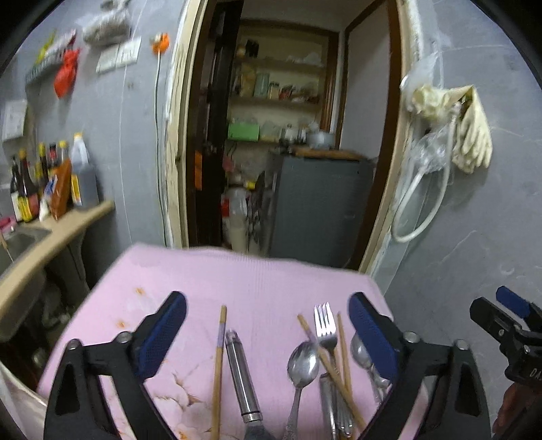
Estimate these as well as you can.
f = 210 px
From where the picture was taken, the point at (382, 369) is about 0.06m away.
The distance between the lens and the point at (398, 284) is 0.69m.
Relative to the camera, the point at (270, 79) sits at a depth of 1.46m.
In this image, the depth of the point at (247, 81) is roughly 1.41m.
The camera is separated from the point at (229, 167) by 1.61m.
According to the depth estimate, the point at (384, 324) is 0.07m from the camera.
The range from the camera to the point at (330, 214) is 1.02m.
